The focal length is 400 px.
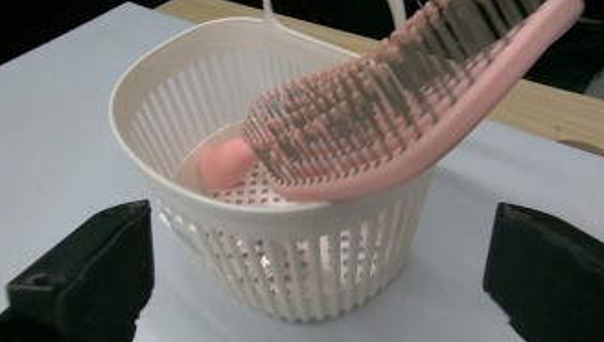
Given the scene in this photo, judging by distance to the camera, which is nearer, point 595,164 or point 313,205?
point 313,205

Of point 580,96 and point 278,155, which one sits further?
point 580,96

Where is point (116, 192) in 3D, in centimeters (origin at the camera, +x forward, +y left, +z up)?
(29.1, 13.9, -1.6)

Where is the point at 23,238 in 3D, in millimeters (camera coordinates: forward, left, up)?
(269, 198, -48)

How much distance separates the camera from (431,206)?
0.254 m

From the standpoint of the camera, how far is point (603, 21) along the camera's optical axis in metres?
1.376

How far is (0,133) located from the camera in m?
0.361

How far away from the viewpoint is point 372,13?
1350 millimetres

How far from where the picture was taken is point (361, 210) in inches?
5.64

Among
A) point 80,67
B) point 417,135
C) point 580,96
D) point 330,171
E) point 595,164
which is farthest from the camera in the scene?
point 80,67

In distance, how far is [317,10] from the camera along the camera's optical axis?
4.816 ft

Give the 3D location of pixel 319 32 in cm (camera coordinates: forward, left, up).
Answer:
(44.7, -1.8, 15.2)

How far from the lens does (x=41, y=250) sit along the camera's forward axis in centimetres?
25.9

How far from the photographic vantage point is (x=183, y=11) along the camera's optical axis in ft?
1.788

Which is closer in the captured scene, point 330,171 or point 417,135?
point 417,135

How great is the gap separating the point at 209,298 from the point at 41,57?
15.95 inches

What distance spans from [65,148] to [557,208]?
372mm

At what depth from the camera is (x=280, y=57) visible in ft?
0.768

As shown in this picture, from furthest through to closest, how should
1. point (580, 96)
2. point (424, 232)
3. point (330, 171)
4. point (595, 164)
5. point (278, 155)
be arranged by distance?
point (580, 96) → point (595, 164) → point (424, 232) → point (278, 155) → point (330, 171)

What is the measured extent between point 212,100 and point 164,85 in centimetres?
3.8

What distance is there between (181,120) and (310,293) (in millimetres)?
134

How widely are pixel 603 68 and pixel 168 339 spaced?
144.1 cm

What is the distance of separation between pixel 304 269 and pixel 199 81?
138mm
